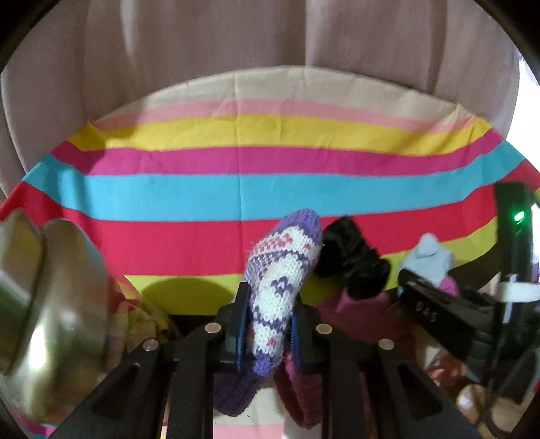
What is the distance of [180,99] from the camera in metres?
0.240

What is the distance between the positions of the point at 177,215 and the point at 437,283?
304 millimetres

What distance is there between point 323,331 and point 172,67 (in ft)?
1.136

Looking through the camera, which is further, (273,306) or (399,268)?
(399,268)

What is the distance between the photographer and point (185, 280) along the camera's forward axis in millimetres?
202

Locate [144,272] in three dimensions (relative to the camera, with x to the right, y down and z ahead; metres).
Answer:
(-0.138, 0.045, 0.203)

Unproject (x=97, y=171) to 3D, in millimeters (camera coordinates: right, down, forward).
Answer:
(-257, -93, 228)

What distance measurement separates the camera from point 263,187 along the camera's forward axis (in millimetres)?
267

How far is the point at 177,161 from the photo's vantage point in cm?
25.9

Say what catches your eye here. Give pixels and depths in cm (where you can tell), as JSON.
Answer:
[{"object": "beige curtain", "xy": [270, 44]}, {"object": "striped cloth", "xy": [236, 189], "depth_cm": 26.3}]

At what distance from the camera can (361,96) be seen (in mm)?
254

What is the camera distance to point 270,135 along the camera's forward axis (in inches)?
10.84

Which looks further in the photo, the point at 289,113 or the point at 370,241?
the point at 289,113

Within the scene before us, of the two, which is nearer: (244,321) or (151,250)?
(244,321)

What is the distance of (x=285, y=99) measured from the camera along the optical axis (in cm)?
25.6

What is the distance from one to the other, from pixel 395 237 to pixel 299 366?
22.5 centimetres

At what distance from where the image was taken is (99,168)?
0.752ft

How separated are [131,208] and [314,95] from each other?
30.3 cm
